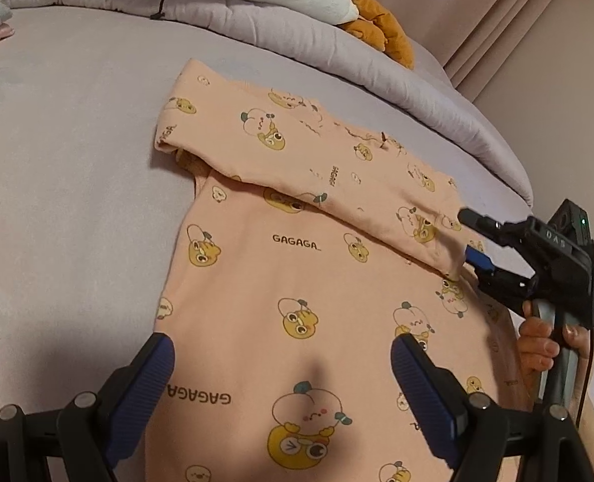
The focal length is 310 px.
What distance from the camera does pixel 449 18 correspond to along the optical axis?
42.68 inches

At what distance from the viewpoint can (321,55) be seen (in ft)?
1.651

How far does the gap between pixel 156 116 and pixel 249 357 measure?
8.35 inches

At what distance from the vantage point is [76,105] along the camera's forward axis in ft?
0.631

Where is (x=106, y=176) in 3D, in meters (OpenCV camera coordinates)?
(-0.126, -0.045, 0.173)

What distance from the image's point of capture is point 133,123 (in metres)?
0.214

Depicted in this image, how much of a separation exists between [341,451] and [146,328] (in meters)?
0.120

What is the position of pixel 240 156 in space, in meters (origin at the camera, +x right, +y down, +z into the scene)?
(-0.042, -0.064, 0.224)

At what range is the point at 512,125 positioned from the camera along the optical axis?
1234mm

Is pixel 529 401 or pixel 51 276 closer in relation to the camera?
pixel 51 276

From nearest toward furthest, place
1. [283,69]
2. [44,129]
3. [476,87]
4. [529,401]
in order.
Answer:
[44,129], [529,401], [283,69], [476,87]

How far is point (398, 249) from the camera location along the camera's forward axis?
267mm

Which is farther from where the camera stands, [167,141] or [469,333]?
[469,333]

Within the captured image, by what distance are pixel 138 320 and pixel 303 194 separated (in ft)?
0.495

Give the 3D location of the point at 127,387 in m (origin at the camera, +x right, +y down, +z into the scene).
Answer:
(-0.049, 0.042, 0.072)

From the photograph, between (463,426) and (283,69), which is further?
(283,69)

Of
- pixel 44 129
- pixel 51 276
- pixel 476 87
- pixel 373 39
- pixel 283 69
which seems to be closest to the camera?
pixel 51 276

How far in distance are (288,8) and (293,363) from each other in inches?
24.03

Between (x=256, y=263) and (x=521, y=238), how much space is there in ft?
0.747

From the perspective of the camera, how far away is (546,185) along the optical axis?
106.3 cm

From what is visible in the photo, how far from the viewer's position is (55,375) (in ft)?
0.319

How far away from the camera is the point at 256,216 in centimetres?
21.2

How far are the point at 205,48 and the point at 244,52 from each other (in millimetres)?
71
